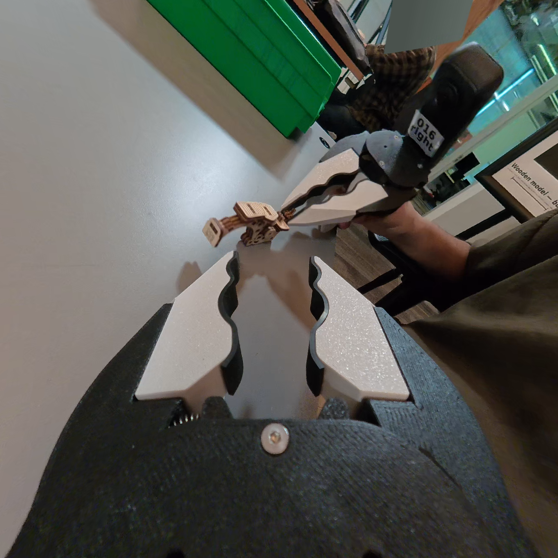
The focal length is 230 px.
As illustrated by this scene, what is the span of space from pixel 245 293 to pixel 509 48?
22.394ft

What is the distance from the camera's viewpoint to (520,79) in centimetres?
409.7

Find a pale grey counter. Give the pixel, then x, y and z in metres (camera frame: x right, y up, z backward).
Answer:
[90,181], at (-0.123, 0.064, -0.153)

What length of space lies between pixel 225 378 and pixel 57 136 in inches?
7.77

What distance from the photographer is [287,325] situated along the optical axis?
7.77 inches

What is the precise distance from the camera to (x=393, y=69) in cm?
146.0

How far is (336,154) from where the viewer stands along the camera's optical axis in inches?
9.22

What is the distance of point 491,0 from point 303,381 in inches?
119.65

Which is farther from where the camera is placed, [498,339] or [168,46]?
[168,46]

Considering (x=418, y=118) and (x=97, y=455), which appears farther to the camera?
(x=418, y=118)

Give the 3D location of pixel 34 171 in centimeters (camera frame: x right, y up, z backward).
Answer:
(-14.1, 6.2, -13.5)

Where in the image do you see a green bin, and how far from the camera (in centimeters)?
(256, 60), 32.9 centimeters

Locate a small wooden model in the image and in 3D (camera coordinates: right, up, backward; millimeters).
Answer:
(250,225), at (-22, 41, -178)

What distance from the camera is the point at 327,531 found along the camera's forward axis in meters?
0.04

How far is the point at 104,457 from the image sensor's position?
5.1cm

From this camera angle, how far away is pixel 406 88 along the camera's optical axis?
1.56 metres

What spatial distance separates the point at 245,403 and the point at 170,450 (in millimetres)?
106

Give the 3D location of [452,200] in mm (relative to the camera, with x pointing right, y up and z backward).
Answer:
(1923, 874, -2593)

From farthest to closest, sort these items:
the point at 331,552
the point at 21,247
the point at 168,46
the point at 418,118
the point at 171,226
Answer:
the point at 168,46 > the point at 418,118 > the point at 171,226 > the point at 21,247 > the point at 331,552

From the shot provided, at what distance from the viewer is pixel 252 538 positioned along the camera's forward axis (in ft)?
0.12
